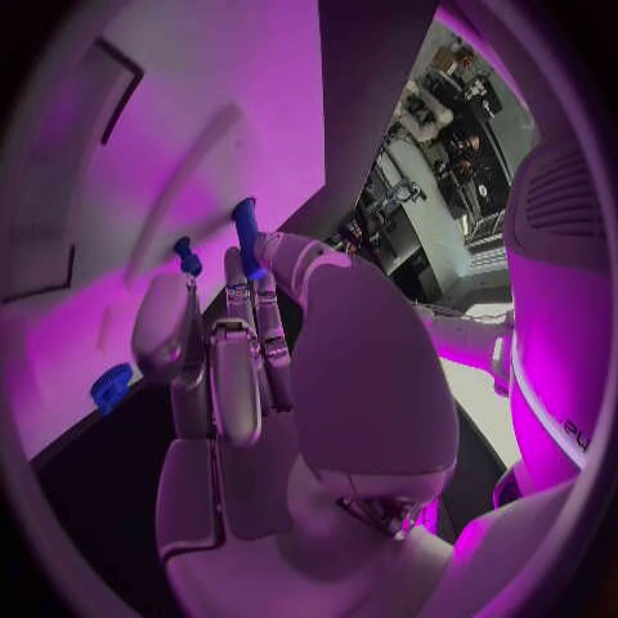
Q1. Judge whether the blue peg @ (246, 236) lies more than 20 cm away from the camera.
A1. No

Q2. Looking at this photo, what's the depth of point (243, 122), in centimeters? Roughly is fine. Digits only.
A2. 7

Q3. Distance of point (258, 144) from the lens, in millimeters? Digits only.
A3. 86

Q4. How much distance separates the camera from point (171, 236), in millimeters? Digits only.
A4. 84

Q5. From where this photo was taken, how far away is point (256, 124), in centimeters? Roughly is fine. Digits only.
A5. 7

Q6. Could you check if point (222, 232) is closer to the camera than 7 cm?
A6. No

